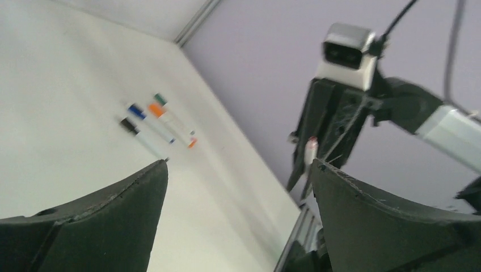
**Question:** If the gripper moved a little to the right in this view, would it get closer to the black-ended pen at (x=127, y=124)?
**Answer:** No

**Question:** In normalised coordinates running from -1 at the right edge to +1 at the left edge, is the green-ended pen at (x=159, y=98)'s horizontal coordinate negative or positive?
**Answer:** Positive

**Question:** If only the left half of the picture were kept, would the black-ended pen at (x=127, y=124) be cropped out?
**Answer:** No

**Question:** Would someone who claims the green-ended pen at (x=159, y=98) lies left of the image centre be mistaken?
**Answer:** No

